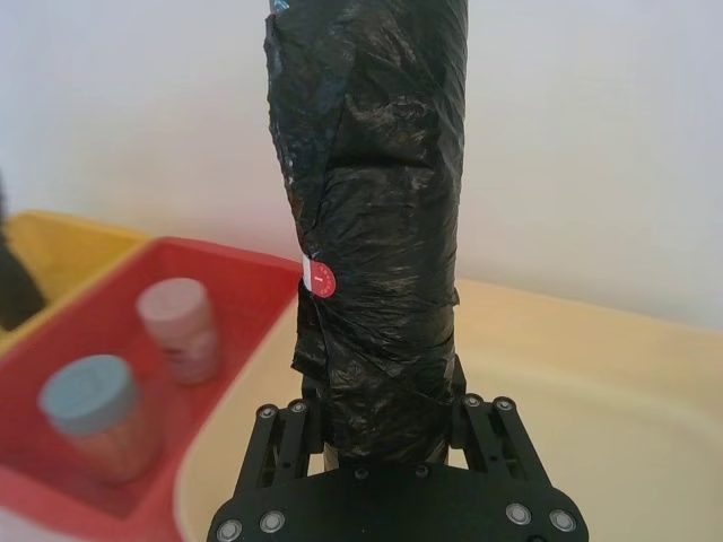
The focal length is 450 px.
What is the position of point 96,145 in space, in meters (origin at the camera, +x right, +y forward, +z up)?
(-0.276, 0.468, 0.134)

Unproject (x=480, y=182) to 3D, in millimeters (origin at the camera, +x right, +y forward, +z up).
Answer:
(89, 318, 64)

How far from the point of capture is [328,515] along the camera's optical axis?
10.0cm

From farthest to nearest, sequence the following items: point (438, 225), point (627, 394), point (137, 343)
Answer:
point (137, 343) → point (627, 394) → point (438, 225)

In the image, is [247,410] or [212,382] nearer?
[247,410]

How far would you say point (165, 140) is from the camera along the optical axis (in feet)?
1.430

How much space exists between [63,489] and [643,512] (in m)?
0.374

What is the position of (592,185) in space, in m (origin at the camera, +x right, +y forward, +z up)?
(0.151, 0.284, 0.055)

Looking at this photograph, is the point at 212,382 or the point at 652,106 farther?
the point at 212,382

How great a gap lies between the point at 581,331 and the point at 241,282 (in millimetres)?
280

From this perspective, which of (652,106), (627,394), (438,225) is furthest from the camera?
(627,394)

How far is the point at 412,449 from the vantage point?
13.4cm

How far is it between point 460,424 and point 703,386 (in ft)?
0.780

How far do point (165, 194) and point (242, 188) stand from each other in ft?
0.353

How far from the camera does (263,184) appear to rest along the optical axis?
41.5 cm

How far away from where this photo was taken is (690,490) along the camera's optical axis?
27.9 cm

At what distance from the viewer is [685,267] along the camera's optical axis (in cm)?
28.3

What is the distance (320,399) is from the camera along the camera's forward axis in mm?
140

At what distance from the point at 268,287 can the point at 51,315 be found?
0.539 ft

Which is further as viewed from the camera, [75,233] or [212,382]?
[75,233]

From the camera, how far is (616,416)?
312 mm

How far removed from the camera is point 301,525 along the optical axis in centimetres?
9.7

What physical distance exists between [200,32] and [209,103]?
0.057 m
